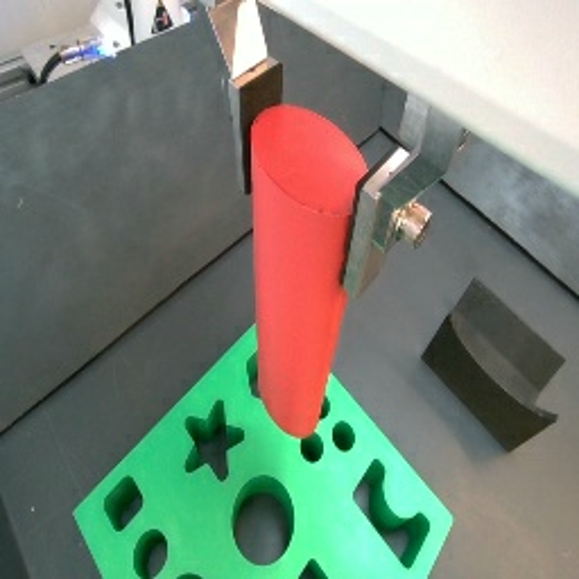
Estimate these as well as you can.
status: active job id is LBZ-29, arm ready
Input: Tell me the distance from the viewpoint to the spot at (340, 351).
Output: 43.2 centimetres
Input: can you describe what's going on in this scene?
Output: a gripper with two metal fingers is holding a tall red oval peg above a green board with cutouts in different shapes, including a star. a dark block with a curved side sits on the grey surface to the right. there are grey walls around the work area and some white equipment with a cable in the top left.
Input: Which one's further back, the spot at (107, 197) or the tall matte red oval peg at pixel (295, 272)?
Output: the spot at (107, 197)
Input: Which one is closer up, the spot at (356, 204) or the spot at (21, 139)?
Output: the spot at (356, 204)
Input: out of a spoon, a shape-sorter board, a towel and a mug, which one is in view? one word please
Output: board
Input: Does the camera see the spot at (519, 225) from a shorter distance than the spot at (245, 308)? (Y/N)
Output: N
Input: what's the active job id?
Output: the active job id is LBZ-29.
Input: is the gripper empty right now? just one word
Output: no
